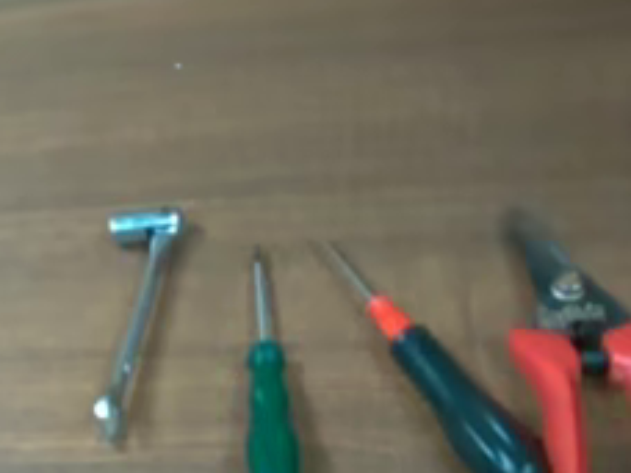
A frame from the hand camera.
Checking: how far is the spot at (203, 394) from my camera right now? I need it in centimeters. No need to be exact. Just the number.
36

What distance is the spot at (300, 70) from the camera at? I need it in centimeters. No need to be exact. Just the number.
53

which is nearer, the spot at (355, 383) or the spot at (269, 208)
spot at (355, 383)

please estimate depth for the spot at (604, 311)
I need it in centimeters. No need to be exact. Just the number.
37

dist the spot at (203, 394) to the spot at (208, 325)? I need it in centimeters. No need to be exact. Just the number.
4

